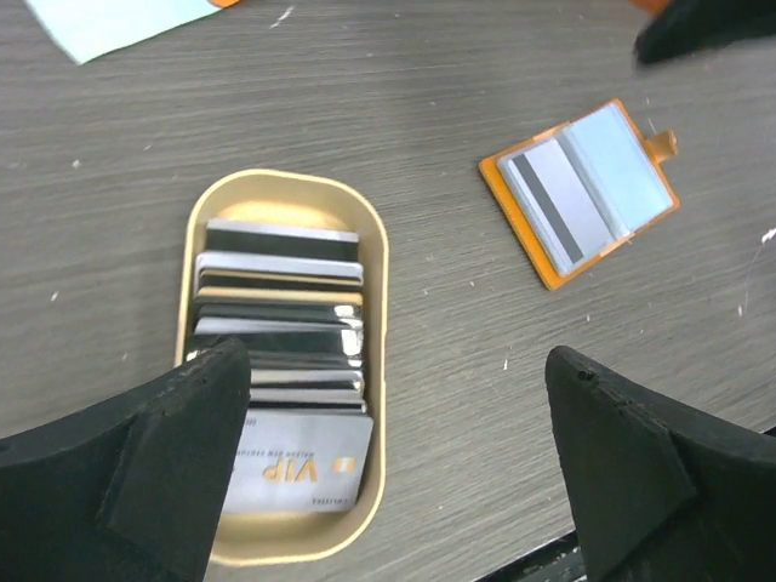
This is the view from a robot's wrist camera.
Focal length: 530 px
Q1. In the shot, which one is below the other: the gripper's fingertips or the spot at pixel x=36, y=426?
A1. the spot at pixel x=36, y=426

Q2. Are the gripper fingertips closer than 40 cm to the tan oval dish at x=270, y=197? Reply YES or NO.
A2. YES

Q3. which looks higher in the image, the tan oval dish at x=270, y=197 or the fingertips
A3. the tan oval dish at x=270, y=197

